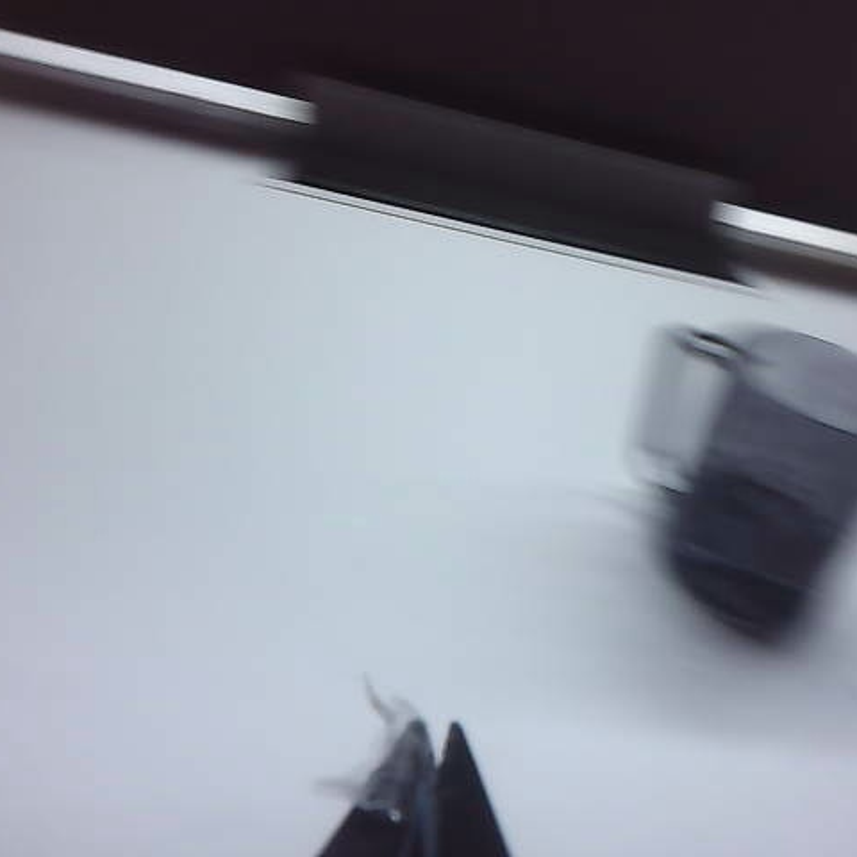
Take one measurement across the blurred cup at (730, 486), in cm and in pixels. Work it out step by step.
Physical size ≈ 11.4 cm
Endpoints: (678, 580), (815, 338)
Apparent size = √((815 - 678)² + (580 - 338)²) = 278 px
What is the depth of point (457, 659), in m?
0.278
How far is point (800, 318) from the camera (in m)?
0.620
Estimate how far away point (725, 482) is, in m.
0.301
